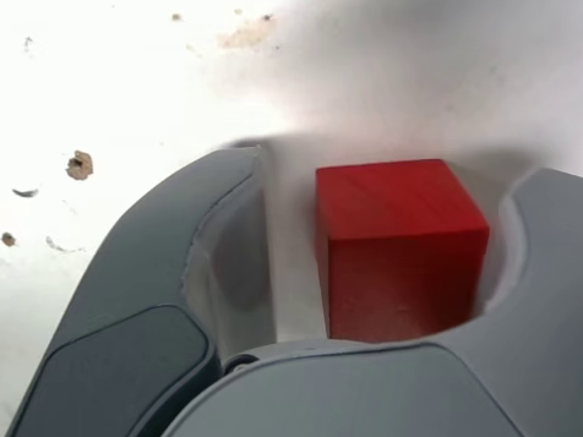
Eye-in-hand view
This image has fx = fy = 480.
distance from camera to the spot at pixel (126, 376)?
Close to 6.5 cm.
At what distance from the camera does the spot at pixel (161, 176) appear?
I'd say 14.8 cm.
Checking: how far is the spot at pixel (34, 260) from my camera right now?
The camera is 16.3 cm from the spot at pixel (34, 260).
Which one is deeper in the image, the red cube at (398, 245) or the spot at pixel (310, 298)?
The spot at pixel (310, 298) is the more distant one.
